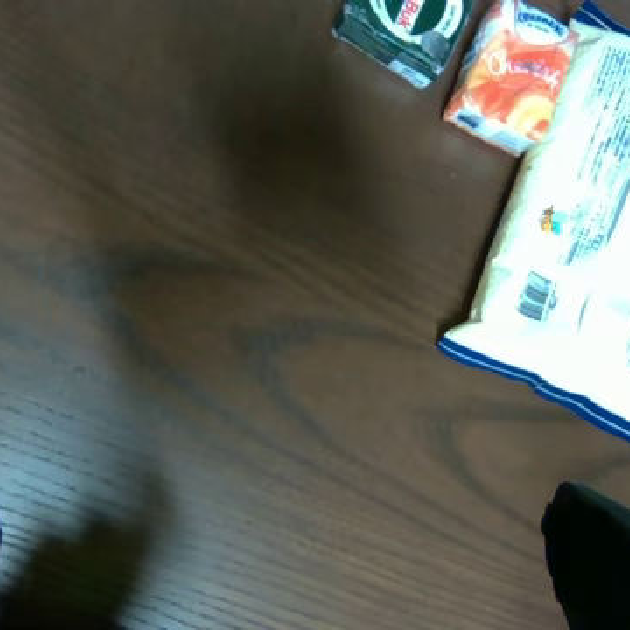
Query: Gripper needs to go left or right to reach the barcode at (536, 294)?
Result: right
Query: Can you tell me the distance from the gripper's fingers to the white bag at (583, 326)? Give it in centimetres. Number only.
Result: 26.0
Query: To get my fingers lined up with the teal packet at (405, 32), which way and how far do I move sideways? Give it in centimetres.
Result: 7.2 to the right
Query: How much farther forward along the tool axis is the barcode at (536, 294) than the fingertips? Give it in centimetres. Number only.
Result: 20.0
Query: Wrist camera view: which way, up or down, to aim the gripper at the teal packet at (405, 32)?
Result: up
Query: Would moving the gripper 38cm in its pointing direction leave it still before the teal packet at (405, 32)?
Result: Nope
